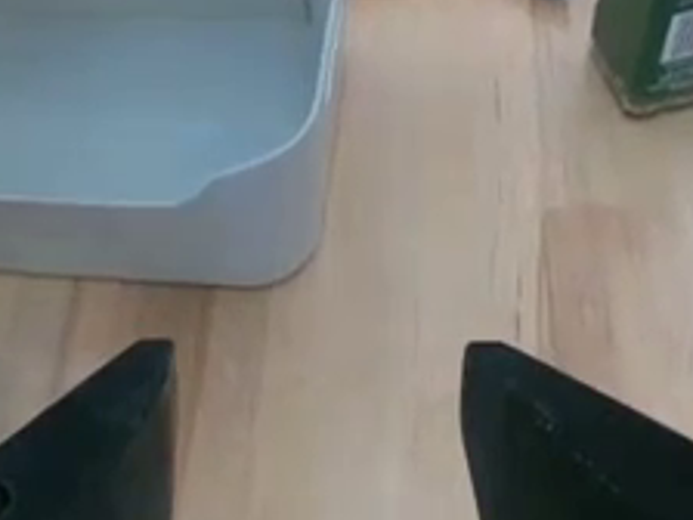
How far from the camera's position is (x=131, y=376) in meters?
0.094

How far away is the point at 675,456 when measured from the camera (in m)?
0.079

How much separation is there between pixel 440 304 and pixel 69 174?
0.490 feet

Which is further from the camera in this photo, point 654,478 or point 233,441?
point 233,441

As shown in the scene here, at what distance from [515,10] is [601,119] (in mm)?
63

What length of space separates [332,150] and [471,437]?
0.916 ft

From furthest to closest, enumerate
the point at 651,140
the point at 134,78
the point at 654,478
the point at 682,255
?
the point at 134,78 > the point at 651,140 > the point at 682,255 > the point at 654,478

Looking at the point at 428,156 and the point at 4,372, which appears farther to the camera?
the point at 428,156

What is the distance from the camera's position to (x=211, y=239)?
316 mm

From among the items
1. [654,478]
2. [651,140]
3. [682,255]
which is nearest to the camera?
[654,478]

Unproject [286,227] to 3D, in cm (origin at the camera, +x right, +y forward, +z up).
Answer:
(-2.0, 32.1, 1.1)

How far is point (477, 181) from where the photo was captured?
0.366 metres

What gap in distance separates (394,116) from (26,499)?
32.5 cm

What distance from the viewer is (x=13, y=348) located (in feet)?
1.122

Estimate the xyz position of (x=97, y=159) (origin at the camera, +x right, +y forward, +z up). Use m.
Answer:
(-0.097, 0.378, 0.039)

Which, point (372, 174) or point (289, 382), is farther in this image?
point (372, 174)

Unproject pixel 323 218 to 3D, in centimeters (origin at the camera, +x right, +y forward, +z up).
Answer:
(-0.9, 34.7, 1.5)

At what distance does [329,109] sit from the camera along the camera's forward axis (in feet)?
1.030

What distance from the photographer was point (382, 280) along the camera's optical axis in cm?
34.8

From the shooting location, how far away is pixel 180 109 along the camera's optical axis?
0.388 m

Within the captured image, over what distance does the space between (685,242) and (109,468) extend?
304 mm

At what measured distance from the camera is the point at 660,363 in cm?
32.7

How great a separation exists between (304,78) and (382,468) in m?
0.157
